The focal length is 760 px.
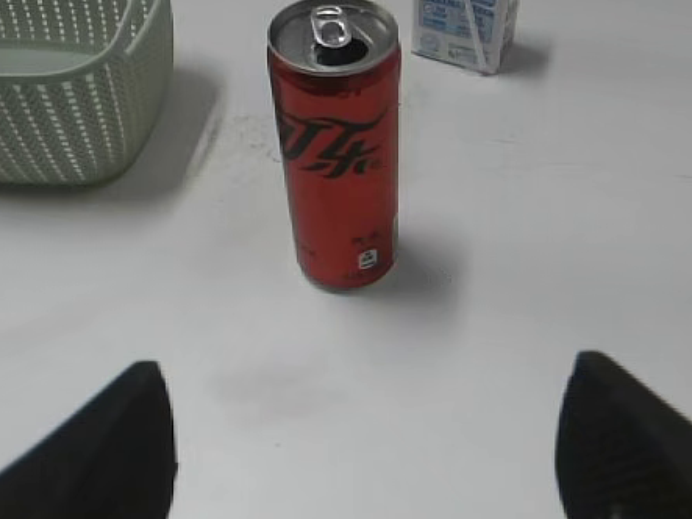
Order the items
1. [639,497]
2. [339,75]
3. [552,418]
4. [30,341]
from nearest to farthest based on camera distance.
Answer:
[639,497]
[339,75]
[552,418]
[30,341]

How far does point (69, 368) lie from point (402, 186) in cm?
21.5

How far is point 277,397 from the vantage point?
383 mm

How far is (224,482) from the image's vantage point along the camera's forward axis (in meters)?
0.357

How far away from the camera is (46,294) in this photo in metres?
0.439

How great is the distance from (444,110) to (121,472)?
448mm

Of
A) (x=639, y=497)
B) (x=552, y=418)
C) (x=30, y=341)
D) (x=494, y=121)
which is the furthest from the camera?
(x=494, y=121)

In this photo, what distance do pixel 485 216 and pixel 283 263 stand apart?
12.2cm

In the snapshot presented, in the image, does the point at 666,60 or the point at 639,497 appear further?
the point at 666,60

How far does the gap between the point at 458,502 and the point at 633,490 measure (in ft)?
0.854

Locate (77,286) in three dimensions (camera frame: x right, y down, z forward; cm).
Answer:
(-15.1, 1.5, 44.1)

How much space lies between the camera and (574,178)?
0.466 metres

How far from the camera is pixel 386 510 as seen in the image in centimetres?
34.2

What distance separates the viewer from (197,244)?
1.492ft

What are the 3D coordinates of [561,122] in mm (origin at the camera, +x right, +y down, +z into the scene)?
(142, -90, 500)

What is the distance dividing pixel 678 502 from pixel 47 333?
39.2cm

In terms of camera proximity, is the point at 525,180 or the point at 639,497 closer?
the point at 639,497

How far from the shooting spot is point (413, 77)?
0.544 meters

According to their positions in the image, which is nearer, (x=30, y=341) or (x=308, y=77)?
(x=308, y=77)

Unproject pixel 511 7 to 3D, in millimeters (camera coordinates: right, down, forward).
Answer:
(111, -169, 510)

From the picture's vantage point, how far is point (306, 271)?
1.402ft

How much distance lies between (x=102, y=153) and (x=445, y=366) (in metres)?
0.241

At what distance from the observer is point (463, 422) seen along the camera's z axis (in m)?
0.366
